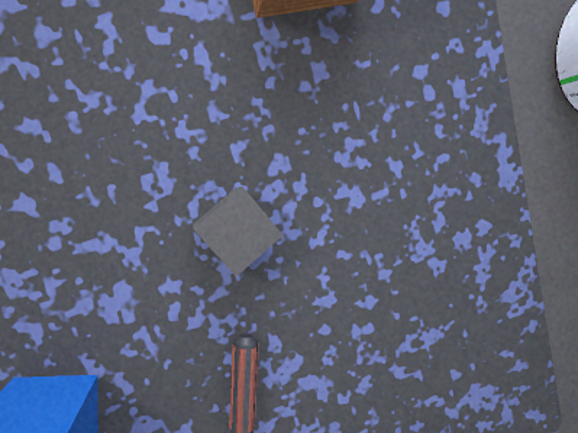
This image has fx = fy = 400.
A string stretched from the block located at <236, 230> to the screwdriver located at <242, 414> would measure 10 cm.
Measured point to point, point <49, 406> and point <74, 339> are 4 cm apart.
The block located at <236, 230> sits 18 cm from the camera.
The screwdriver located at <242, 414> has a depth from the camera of 20 cm.
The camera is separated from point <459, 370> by 24 cm.
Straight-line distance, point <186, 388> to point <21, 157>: 14 cm.
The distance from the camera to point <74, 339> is 19 cm.
